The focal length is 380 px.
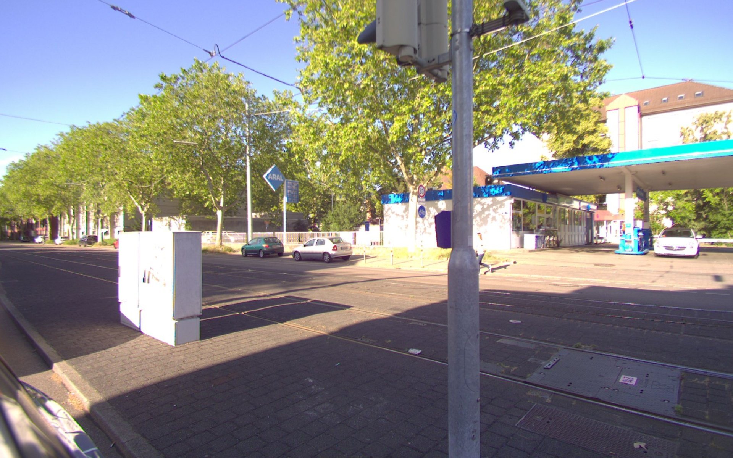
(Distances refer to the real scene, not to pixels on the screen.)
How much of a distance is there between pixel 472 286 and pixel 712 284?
24.2 feet

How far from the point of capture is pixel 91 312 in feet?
22.2

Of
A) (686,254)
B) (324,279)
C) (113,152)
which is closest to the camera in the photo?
(324,279)

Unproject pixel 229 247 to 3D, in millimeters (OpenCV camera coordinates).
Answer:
(-12479, 1781, 36227)

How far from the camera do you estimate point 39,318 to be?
254 inches

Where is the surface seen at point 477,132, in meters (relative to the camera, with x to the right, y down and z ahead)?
(0.60, -0.47, 1.94)

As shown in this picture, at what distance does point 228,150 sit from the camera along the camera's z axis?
3202cm

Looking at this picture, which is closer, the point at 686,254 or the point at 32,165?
the point at 686,254

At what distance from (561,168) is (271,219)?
126 feet

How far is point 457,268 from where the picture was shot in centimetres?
1684

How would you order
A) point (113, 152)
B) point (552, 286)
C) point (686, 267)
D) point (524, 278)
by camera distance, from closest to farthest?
point (552, 286), point (524, 278), point (686, 267), point (113, 152)

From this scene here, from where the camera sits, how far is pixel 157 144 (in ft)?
109

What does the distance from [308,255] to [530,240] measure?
44.7ft

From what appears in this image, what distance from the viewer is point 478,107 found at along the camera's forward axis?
1.91 metres

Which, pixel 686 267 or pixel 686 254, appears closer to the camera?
pixel 686 267

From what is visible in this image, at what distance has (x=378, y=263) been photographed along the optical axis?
20327 millimetres

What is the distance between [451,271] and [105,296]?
40.3ft

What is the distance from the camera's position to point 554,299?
25.3 ft

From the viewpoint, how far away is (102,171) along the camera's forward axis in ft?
138

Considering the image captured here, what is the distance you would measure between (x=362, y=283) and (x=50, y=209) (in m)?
77.7

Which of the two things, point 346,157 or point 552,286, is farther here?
point 346,157

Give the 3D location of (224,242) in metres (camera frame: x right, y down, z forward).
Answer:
(-13.23, 1.36, 36.97)

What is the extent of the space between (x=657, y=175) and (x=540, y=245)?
7892 mm
